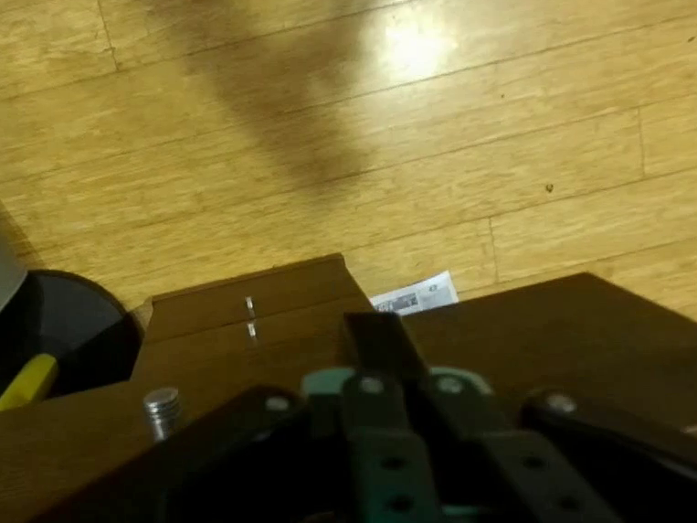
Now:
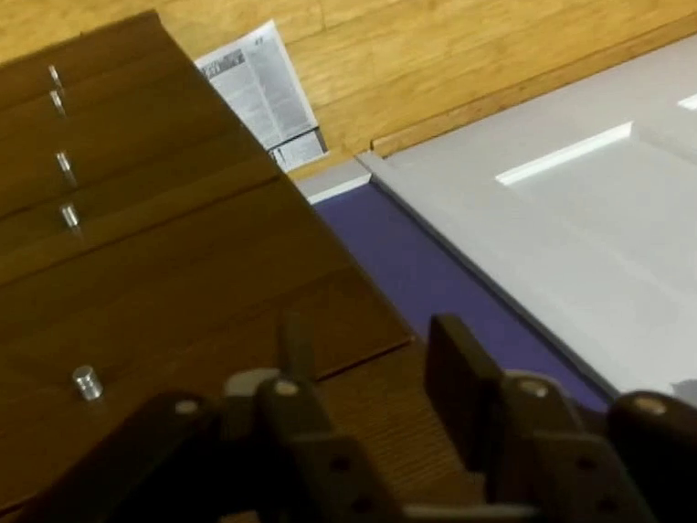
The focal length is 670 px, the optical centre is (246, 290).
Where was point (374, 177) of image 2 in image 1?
hidden
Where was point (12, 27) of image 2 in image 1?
[216, 256]
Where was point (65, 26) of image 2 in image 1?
[261, 260]
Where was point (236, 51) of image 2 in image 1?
[410, 294]
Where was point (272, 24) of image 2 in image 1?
[447, 274]
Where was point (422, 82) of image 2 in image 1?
hidden
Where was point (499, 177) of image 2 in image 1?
hidden
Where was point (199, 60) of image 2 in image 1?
[374, 298]
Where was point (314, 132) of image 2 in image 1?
hidden
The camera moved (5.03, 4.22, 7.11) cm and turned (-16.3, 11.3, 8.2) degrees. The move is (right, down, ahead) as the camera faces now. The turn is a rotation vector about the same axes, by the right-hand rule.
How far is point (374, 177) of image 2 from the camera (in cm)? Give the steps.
Match in image 1: hidden, so can't triangulate
Depth by eye ≈ 132.4 cm
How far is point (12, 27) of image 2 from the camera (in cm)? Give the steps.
Match in image 1: (216, 256)
Lens distortion: small
Corrected for the turn = (216, 256) rotated by (16.3, -11.3, -8.2) degrees = (55, 68)
Shift in x = 55 - 12 = 43 px
Pixels from centre = 55 - 246 = -191 px
Depth = (focal length × move right - pixels from centre × move ahead) / shift = (670 × 5.03 - (-191) × 7.11) / 43 = (3370.1 - (-1358.01)) / 43 = 4728.11 / 43 = 110.0 cm
